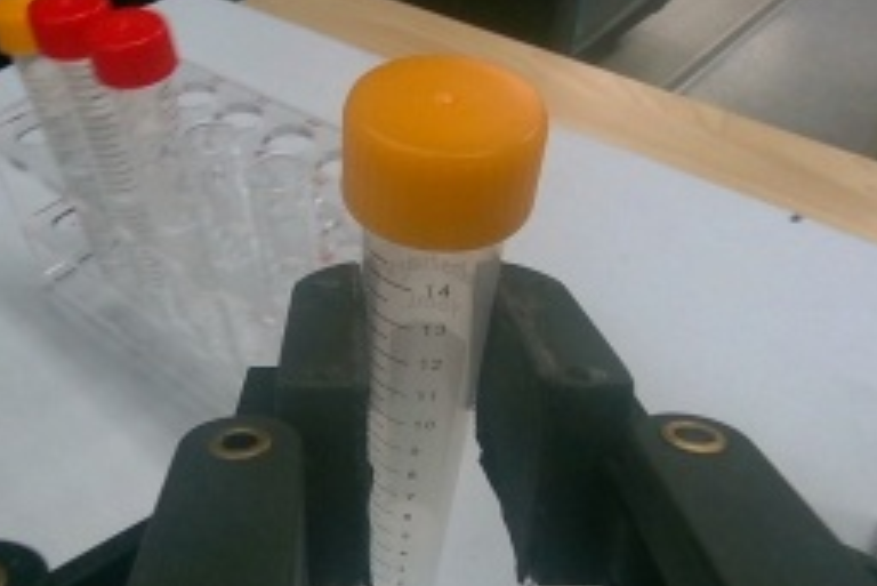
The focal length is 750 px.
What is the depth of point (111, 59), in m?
0.175
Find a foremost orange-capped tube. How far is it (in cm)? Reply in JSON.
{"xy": [443, 149], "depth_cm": 6.4}
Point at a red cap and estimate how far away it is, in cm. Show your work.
Pixel: (131, 42)
Edges: (95, 60), (170, 35)
Apparent span = sqrt((170 - 95)^2 + (60 - 35)^2) = 79 px
True span ≈ 1.8 cm
Depth = focal length * true span / apparent span = 750 * 1.8 / 79 = 17.1 cm
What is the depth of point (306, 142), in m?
0.248
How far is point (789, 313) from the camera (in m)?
0.283
